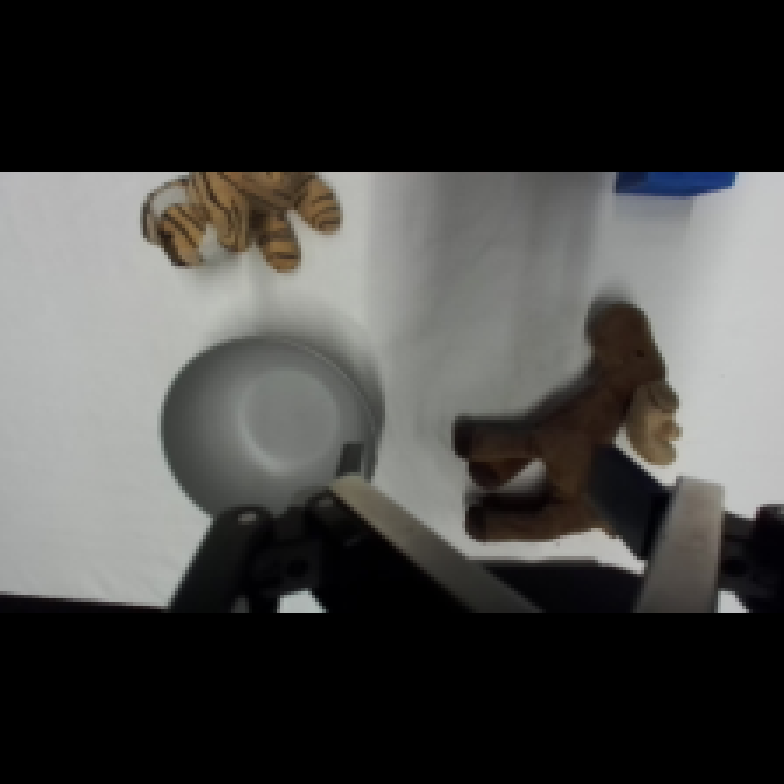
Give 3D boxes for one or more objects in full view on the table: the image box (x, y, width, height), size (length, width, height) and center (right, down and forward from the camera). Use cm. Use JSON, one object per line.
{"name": "brown moose plush toy", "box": [455, 304, 224, 238], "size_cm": [21.8, 13.5, 5.7], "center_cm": [14.6, 5.0, 35.1]}

